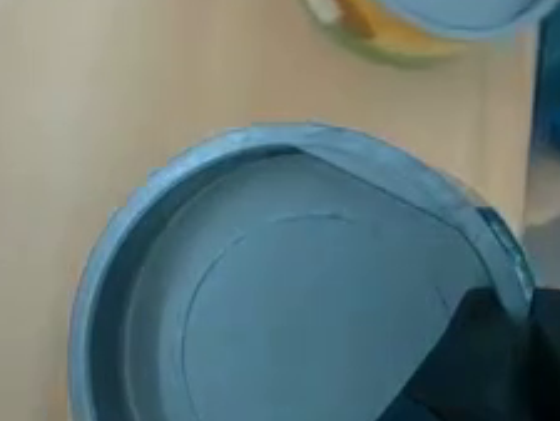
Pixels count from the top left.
(1) Looking at this photo, is pixel (287,407) or pixel (426,409) farther from where the picture was taken?
Solution: pixel (287,407)
(2) Calculate the distance from pixel (289,155) to pixel (344,282). Roughly is fine.
Solution: 0.02 m
(3) Guess how far pixel (344,282) is from the lens. Roughly is fine.
Solution: 0.12 m
(4) how far is it the grey-topped can @ (265,327) to pixel (272,190)
Roughly is fine.
Solution: 0.02 m
(5) How far apart are pixel (434,58) and pixel (287,407) in real space, point to point? Roughly is fine.
Solution: 0.11 m
